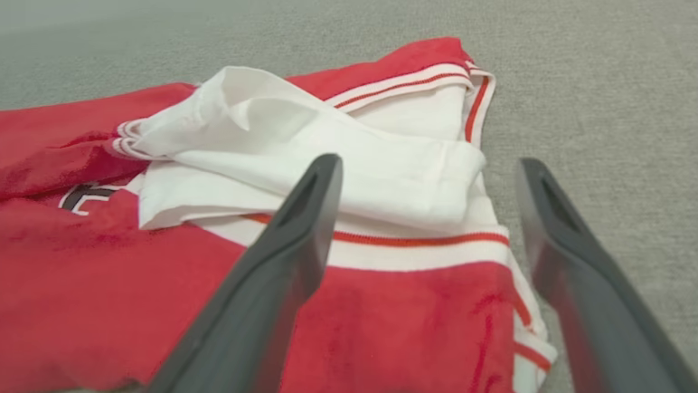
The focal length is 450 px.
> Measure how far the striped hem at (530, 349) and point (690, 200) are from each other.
8.9 cm
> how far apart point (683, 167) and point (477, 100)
9.3 cm
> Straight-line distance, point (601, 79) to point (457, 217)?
12.8 cm
